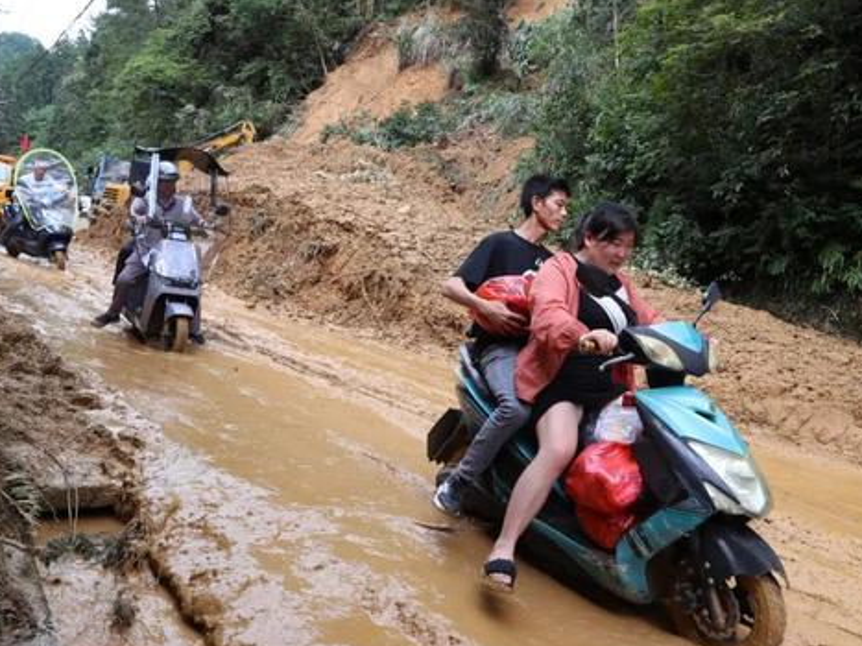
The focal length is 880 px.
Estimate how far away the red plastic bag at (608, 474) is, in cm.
357.4
